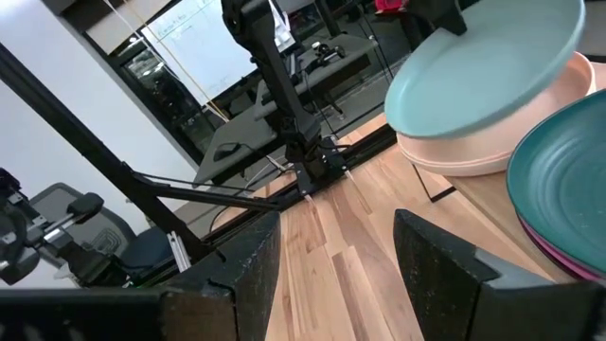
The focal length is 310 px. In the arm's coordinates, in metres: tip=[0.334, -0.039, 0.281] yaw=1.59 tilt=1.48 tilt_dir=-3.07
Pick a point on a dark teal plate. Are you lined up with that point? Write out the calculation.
Dark teal plate: pixel (556, 170)
Spot straight below the gripper: below the image
Offset right in the image ≈ 0.130 m
Offset up in the image ≈ 0.110 m
Image right, in the arm's axes = (cos(yaw), sin(yaw)) = (cos(1.59), sin(1.59)) = (-0.019, 1.000)
Image up, in the arm's axes = (-sin(yaw), cos(yaw)) = (-1.000, -0.019)
Move = offset right × image right + offset up × image up = 0.130 × (-0.019, 1.000) + 0.110 × (-1.000, -0.019) = (-0.112, 0.128) m
New position = tip + move = (0.334, -0.039) + (-0.112, 0.128) = (0.222, 0.089) m
Distance to move = √((-0.112)² + 0.128²) = 0.170 m
Lined up (within 0.02 m)? 0.170 ≥ 0.02, so no
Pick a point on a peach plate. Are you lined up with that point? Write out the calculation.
Peach plate: pixel (472, 155)
Spot straight below the gripper: below the image
Offset right in the image ≈ 0.104 m
Offset up in the image ≈ 0.195 m
Image right, in the arm's axes = (cos(yaw), sin(yaw)) = (cos(1.59), sin(1.59)) = (-0.019, 1.000)
Image up, in the arm's axes = (-sin(yaw), cos(yaw)) = (-1.000, -0.019)
Move = offset right × image right + offset up × image up = 0.104 × (-0.019, 1.000) + 0.195 × (-1.000, -0.019) = (-0.197, 0.100) m
New position = tip + move = (0.334, -0.039) + (-0.197, 0.100) = (0.137, 0.061) m
Distance to move = √((-0.197)² + 0.100²) = 0.221 m
Lined up (within 0.02 m)? 0.221 ≥ 0.02, so no
